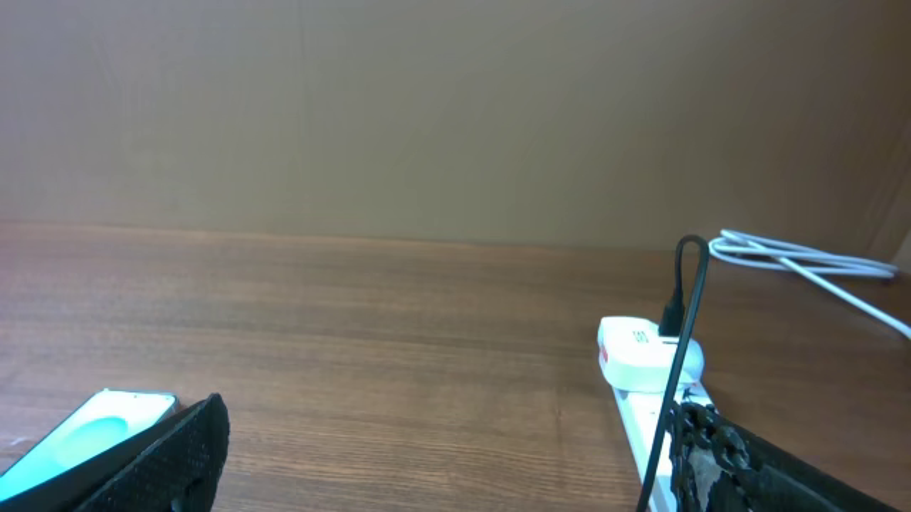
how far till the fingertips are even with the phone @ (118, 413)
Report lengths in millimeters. Something like 180 mm.
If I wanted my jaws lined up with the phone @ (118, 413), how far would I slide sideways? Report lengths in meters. From here, 0.241 m left.
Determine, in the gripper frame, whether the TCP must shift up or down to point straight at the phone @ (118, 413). Move the gripper down.
